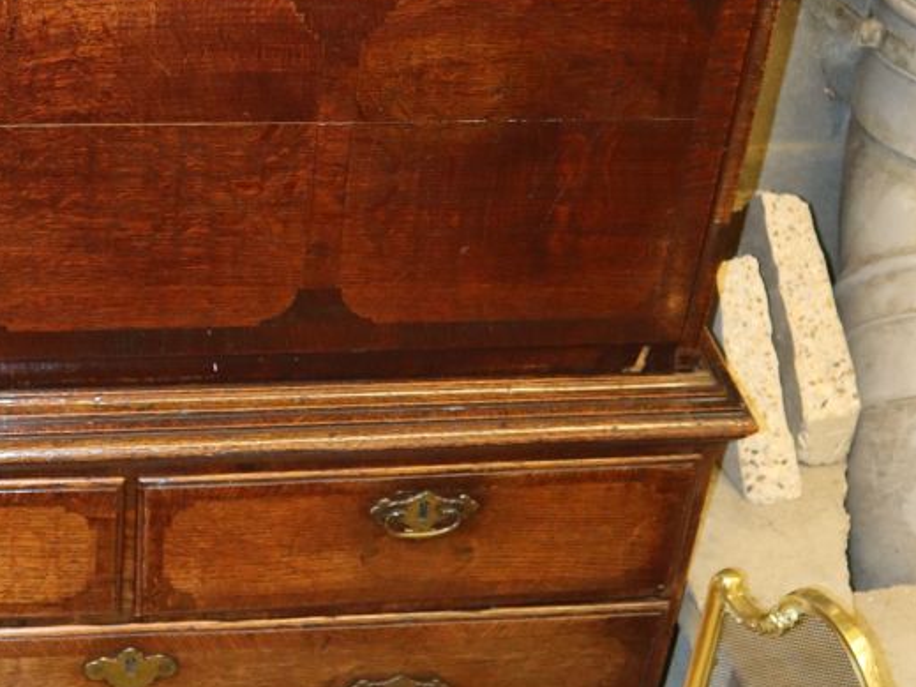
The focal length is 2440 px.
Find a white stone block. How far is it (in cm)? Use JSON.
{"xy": [803, 325], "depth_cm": 234.0}
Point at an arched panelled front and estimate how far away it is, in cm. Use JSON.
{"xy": [122, 57], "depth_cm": 193.1}
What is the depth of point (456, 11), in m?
1.94
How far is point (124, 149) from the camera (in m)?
1.97
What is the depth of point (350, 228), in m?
2.01
